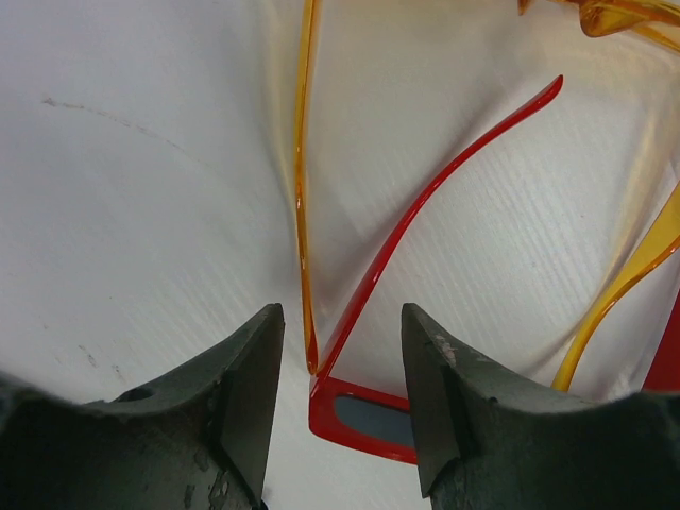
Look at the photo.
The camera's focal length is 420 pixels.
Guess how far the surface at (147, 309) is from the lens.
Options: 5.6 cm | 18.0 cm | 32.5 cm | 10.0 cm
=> 18.0 cm
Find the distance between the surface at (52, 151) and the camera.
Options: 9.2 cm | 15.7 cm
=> 15.7 cm
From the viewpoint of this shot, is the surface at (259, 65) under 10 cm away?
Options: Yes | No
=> No
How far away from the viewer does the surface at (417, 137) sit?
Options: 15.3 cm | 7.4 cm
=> 15.3 cm
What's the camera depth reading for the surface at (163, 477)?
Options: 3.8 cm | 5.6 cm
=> 5.6 cm
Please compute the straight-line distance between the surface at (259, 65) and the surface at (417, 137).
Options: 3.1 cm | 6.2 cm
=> 6.2 cm
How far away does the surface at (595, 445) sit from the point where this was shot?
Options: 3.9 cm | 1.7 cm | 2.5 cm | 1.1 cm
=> 3.9 cm
